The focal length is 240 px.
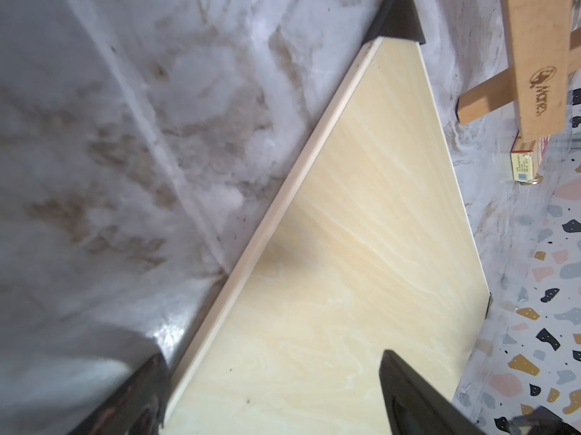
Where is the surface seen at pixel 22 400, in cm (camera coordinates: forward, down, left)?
(6.6, 5.1, 8.0)

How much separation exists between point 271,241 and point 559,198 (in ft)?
3.018

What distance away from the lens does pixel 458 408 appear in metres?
0.502

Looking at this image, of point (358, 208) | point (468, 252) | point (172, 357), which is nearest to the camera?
point (172, 357)

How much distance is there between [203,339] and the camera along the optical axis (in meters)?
0.097

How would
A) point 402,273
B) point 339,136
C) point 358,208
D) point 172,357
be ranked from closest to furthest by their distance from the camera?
point 172,357 → point 339,136 → point 358,208 → point 402,273

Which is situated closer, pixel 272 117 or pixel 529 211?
pixel 272 117

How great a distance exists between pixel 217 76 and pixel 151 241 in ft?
0.195

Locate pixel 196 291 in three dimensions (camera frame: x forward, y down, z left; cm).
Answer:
(9.5, 2.8, 3.8)

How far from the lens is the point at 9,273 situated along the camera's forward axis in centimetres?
6.0

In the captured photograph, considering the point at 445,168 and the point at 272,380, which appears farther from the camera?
the point at 445,168

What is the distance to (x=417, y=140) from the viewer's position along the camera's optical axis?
0.180 m

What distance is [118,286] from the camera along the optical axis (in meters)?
0.077

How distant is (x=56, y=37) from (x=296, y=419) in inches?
7.74

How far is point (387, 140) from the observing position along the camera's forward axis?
0.512 ft

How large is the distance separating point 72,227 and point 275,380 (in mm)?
118

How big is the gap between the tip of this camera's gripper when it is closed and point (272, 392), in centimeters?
5.4

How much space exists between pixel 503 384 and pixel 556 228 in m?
0.388

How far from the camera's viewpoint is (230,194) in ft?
0.319

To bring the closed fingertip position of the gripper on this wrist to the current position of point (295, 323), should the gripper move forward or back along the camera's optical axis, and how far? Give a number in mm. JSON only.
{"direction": "forward", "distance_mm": 40}

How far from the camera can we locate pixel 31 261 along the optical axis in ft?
0.205

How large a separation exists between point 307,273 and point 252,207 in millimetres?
49

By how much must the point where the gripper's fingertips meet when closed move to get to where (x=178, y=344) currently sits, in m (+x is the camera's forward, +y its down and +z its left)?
(0.000, -0.005, 0.039)

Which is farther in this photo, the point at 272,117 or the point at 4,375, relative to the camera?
the point at 272,117

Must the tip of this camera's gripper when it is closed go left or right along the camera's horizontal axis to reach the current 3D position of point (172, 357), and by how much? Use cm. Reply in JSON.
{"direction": "left", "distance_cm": 4.1}

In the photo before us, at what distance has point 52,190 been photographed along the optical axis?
6.3 centimetres

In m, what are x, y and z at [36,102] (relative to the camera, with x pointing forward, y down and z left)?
(0.059, -0.028, 0.065)
